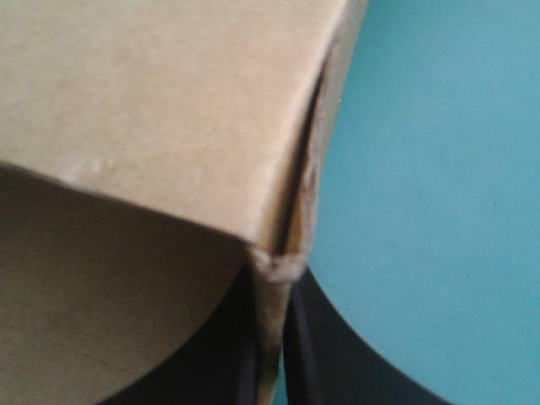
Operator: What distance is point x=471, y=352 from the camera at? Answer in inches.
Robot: 9.3 inches.
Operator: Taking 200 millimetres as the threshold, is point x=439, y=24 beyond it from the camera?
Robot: Yes.
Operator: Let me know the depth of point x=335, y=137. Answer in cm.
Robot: 29.2 centimetres.
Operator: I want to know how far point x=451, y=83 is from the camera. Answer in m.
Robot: 0.308 metres.
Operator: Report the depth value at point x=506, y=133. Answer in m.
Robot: 0.291 metres.
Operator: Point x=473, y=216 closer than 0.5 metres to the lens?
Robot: Yes.
